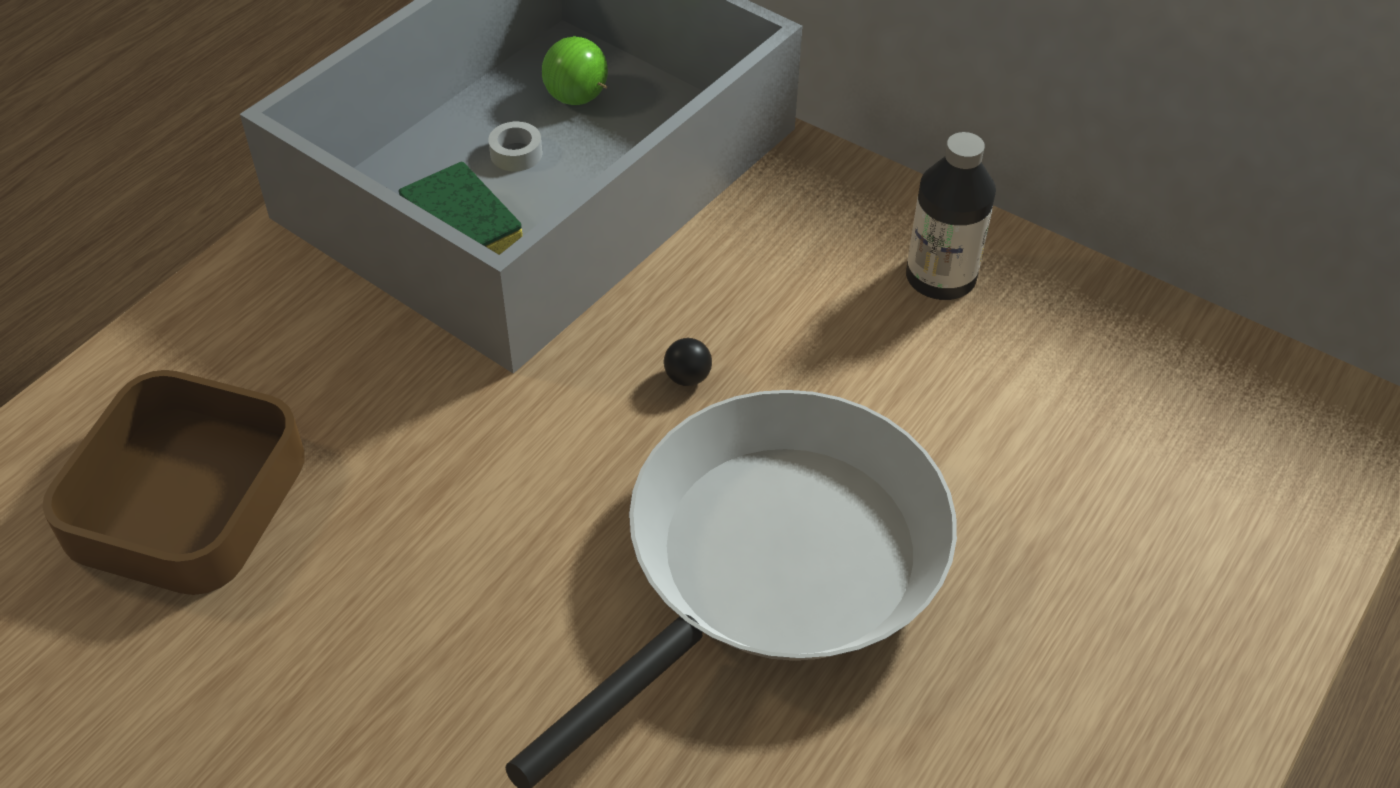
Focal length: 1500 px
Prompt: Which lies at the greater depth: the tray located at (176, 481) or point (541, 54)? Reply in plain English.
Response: Between the tray located at (176, 481) and point (541, 54), the object deeper in the scene is point (541, 54).

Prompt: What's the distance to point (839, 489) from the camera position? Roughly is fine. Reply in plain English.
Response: From where the picture was taken, point (839, 489) is about 1.2 m away.

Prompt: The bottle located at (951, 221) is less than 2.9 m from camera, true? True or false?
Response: true

